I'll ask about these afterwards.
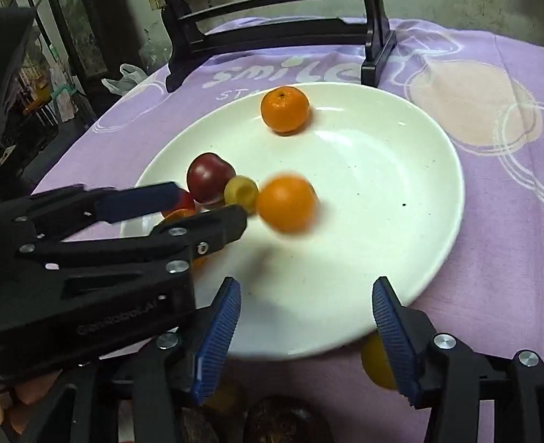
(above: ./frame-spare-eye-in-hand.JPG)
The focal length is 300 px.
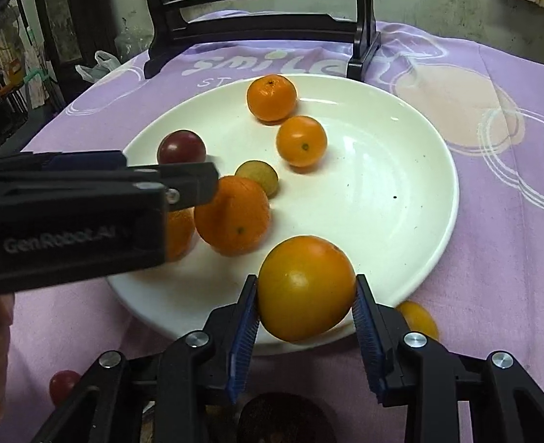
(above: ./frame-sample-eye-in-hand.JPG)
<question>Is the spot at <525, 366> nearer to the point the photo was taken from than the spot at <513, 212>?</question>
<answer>Yes</answer>
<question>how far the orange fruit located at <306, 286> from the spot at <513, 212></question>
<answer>7.0 in</answer>
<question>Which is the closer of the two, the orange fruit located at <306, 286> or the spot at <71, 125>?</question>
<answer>The orange fruit located at <306, 286></answer>
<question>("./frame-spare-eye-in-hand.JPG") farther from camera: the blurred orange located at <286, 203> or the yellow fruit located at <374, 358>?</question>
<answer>The blurred orange</answer>
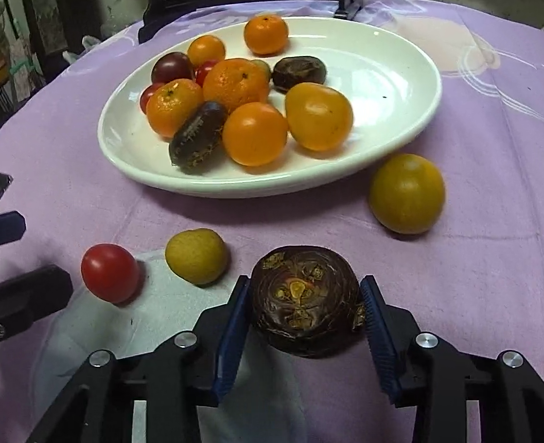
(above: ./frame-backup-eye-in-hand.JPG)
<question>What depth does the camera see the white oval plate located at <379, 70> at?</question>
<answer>8.6 in</answer>
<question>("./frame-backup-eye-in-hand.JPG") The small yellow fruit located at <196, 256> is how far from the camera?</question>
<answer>4.9 in</answer>
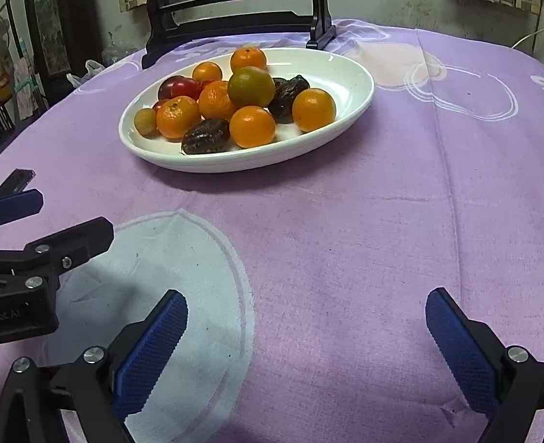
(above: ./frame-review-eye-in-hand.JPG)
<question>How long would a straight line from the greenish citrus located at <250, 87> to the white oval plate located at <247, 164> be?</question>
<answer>2.8 in</answer>
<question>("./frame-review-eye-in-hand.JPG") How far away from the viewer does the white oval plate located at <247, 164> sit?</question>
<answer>8.0 in</answer>
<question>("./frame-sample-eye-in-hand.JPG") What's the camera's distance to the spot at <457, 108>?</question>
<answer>9.6 in</answer>
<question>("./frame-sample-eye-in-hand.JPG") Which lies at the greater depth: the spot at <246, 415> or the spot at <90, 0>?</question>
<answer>The spot at <90, 0></answer>
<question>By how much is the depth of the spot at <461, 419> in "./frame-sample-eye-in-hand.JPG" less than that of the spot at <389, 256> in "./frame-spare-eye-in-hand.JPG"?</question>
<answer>2.6 in</answer>
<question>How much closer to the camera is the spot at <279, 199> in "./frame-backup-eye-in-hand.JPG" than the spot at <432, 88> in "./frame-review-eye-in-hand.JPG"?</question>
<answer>4.8 in</answer>
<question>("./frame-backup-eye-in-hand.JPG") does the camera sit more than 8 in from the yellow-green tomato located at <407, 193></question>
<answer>No</answer>
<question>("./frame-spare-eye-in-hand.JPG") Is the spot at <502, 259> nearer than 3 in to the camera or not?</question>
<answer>No</answer>
